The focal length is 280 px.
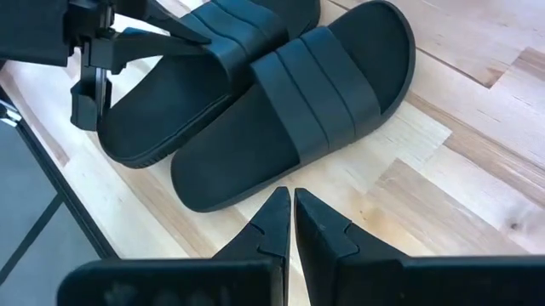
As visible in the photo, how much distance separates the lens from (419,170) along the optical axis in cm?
23.5

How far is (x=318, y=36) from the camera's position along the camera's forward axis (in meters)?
0.225

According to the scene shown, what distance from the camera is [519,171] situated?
0.212 m

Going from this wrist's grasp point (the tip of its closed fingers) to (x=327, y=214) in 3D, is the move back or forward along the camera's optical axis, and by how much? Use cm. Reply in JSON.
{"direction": "back", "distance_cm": 3.0}

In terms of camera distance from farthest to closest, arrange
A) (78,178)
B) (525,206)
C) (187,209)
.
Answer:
(78,178) → (187,209) → (525,206)

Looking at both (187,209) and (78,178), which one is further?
(78,178)

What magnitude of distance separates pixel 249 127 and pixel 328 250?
0.200 meters

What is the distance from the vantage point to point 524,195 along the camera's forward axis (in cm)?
20.9

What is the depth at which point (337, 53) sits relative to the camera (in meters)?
0.218

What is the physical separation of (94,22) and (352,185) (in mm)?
241

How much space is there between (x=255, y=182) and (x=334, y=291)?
189 millimetres

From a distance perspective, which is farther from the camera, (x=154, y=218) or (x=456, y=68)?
(x=154, y=218)

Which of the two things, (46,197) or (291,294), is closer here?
(291,294)

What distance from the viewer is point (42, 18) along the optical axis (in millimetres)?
182

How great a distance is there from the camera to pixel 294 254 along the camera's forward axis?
25.4 cm

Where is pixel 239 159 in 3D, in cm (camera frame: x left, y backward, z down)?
(2.9, -25.4, 0.6)

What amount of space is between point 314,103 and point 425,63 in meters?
0.118

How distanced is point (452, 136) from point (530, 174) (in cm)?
5.9

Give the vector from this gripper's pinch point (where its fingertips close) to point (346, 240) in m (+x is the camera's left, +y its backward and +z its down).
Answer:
(-0.007, 0.045, 0.002)

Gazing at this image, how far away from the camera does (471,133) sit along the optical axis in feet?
0.743

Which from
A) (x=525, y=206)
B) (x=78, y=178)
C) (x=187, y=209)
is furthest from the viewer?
(x=78, y=178)

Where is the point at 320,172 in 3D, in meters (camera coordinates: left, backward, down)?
(-0.046, -0.261, 0.019)

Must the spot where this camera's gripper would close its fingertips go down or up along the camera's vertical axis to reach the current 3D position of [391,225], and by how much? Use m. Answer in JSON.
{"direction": "down", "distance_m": 0.043}

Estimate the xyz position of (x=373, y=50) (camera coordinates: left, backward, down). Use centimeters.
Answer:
(-8.3, -22.7, -8.4)

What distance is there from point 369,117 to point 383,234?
101mm

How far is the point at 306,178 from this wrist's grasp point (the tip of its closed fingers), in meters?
0.157

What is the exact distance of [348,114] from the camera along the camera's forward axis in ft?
0.683
